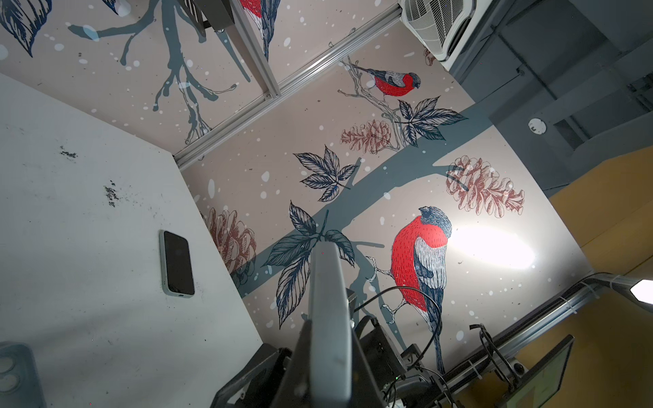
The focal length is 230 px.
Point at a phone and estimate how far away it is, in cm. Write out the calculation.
Position in the image: (175, 254)
Edges: (175, 234), (179, 297)
Size in the image = √((179 − 175)² + (297 − 234)²) = 63 px
True size ≈ 14.5 cm
Depth = focal length × true size / size in the image = 230 × 14.5 / 63 = 52.9 cm
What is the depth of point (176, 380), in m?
0.38
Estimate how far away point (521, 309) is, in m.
0.68
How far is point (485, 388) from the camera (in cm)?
66.0
